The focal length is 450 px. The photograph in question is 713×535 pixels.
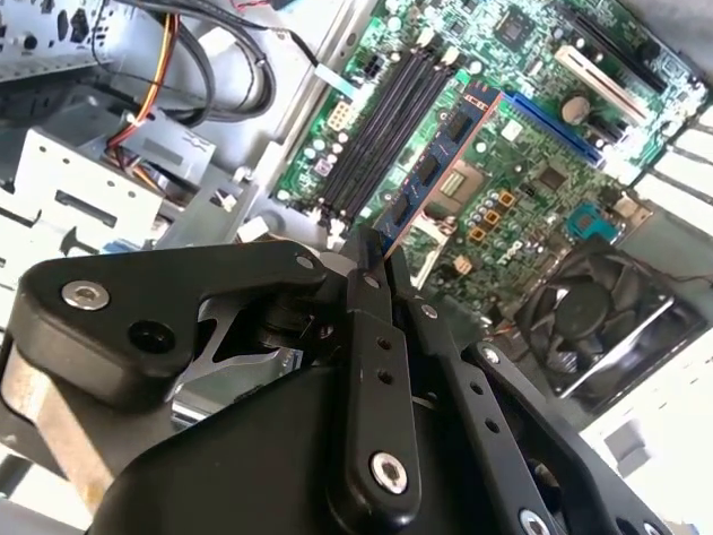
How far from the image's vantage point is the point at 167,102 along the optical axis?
0.33 metres

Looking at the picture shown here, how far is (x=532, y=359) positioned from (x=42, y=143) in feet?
1.15

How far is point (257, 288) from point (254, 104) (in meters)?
0.28

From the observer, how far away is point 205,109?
0.31 m

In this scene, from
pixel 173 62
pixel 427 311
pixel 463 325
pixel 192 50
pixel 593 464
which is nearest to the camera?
pixel 593 464

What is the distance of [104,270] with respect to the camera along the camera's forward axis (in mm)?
78

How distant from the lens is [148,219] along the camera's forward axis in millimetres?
215

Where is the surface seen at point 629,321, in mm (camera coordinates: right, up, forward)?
(164, -33, 266)

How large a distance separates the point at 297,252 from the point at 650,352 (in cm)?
25.2

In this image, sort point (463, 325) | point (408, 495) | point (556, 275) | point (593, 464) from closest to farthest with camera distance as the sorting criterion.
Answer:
point (408, 495), point (593, 464), point (556, 275), point (463, 325)

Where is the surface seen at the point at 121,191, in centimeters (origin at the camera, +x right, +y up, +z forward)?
(-11.0, 3.5, 20.8)

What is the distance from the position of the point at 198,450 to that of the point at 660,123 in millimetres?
403

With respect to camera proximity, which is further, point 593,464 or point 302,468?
point 593,464

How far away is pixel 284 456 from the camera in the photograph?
0.214 feet

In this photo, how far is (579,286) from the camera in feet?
1.05

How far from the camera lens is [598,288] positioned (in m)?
0.30

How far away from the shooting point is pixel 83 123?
281 mm

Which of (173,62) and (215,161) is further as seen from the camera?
(215,161)

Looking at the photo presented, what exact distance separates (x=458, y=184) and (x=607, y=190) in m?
0.12

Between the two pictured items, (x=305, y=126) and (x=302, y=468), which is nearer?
(x=302, y=468)

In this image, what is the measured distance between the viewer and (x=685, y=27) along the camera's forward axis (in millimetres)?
277

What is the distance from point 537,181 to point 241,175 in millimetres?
237

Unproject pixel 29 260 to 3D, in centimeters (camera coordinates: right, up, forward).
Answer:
(-16.6, 0.3, 22.5)
